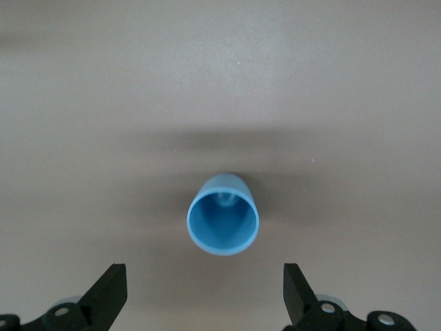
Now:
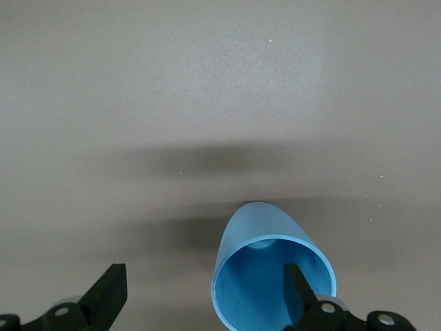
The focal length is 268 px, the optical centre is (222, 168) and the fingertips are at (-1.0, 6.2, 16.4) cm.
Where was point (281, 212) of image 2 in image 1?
[237, 179]
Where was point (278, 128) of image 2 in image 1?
[243, 121]
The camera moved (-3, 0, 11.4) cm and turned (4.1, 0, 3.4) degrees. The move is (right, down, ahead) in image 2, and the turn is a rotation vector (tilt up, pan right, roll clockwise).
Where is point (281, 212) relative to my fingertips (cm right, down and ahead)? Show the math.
In image 1: (237, 179)
Lens distortion: small
Corrected for the turn = (237, 179) rotated by (-4.1, 0, -3.4) degrees = (238, 197)
Disparity in x = 238 - 281 = -43 px
Pixels from centre = 238 - 222 = 16 px
Depth = (focal length * move right - pixels from centre * move ahead) / disparity = (268 * (-3) - 16 * 11.4) / (-43) = (-804 - 182.4) / (-43) = -986.4 / (-43) = 22.9 cm
Right of the camera = (x - centre x) * depth / focal length = (281 - 222) * 22.9 / 268 = 5.0 cm
Down from the camera = (y - centre y) * depth / focal length = (212 - 168) * 22.9 / 268 = 3.8 cm
Offset = (right, down, depth) - fingertips = (5.0, 3.8, 22.9) - (-1.0, 6.2, 16.4) = (6.0, -2.4, 6.5) cm
Between the fingers? no
